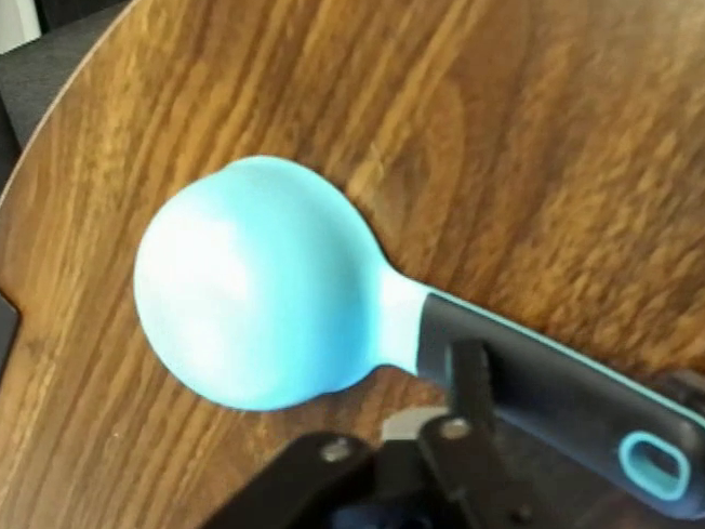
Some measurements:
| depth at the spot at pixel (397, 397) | 7.7 in |
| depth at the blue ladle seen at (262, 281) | 6.9 in |
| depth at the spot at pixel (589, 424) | 5.8 in |
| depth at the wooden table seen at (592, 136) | 5.9 in |
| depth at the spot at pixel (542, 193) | 6.2 in |
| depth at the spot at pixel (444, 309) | 6.8 in |
